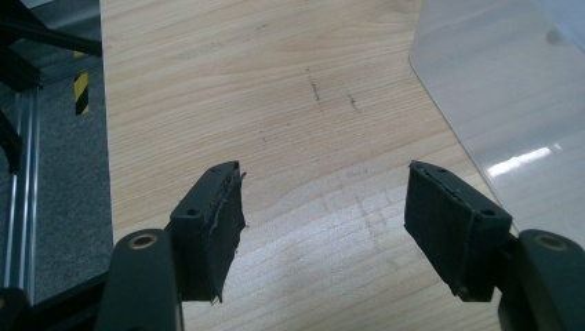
Would you say the spot at pixel (298, 159) or the spot at pixel (255, 21) is farther from the camera? -> The spot at pixel (255, 21), it's more distant.
quick check: the spot at pixel (366, 203) or the spot at pixel (22, 73) closer to cam? -> That's the spot at pixel (366, 203).
Compared to the spot at pixel (450, 273), how much farther from the lens is the spot at pixel (293, 46)? -> Around 0.147 m, I think.
